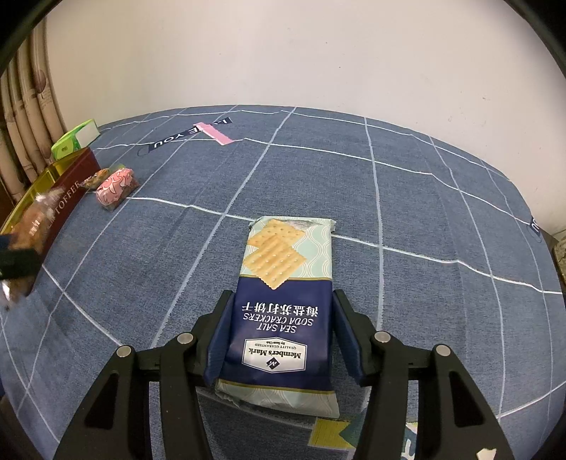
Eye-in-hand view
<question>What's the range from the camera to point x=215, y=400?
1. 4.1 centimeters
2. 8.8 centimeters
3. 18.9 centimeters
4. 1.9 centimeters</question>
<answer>2.</answer>
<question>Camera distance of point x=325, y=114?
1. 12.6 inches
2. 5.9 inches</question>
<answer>1.</answer>
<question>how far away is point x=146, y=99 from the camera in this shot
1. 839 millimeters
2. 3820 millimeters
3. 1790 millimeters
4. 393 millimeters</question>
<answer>4.</answer>
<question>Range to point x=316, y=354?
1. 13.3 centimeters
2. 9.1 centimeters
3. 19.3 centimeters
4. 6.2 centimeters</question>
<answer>2.</answer>
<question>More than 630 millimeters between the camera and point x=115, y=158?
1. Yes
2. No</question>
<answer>2.</answer>
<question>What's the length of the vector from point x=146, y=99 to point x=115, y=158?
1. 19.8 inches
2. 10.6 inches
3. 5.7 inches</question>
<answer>2.</answer>
